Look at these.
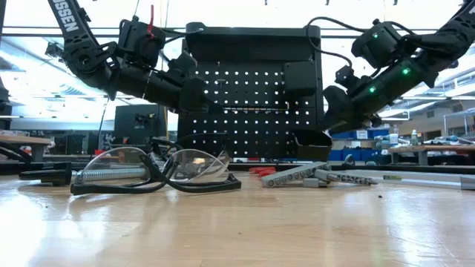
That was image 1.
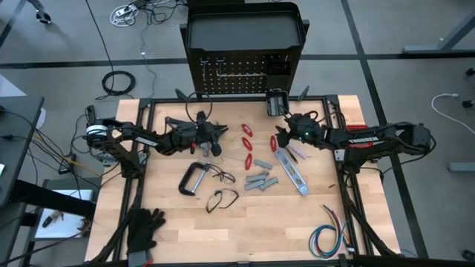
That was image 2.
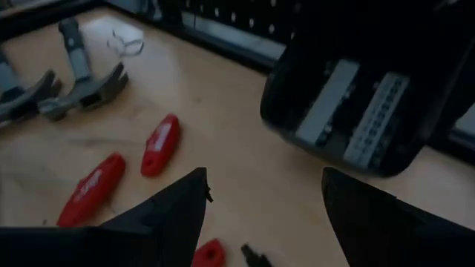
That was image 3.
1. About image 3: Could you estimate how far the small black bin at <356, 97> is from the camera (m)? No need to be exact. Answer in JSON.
{"result_m": 0.19}
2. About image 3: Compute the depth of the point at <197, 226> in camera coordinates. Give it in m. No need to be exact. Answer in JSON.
{"result_m": 0.09}
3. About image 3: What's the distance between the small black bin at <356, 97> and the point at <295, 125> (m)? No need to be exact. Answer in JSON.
{"result_m": 0.06}
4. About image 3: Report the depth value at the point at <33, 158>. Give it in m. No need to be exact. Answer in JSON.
{"result_m": 0.25}
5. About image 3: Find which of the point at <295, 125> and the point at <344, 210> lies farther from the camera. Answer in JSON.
{"result": "point at <295, 125>"}
